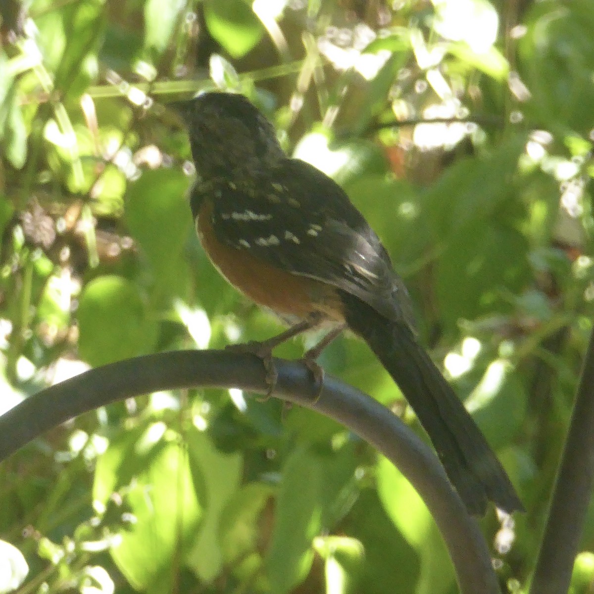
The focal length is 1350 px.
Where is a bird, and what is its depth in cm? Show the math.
Pixel: (323, 272)
Endpoints: (183, 103), (516, 510)
Span in the image = sqrt((516 - 183)**2 + (510 - 103)**2) = 526 px
Physical span ~ 18.2 cm
Distance from the camera = focal length * physical span / span in the image = 1350 * 18.2 / 526 = 46.7 cm
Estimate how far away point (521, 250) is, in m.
0.486
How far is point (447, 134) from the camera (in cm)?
55.6
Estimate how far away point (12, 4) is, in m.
0.431
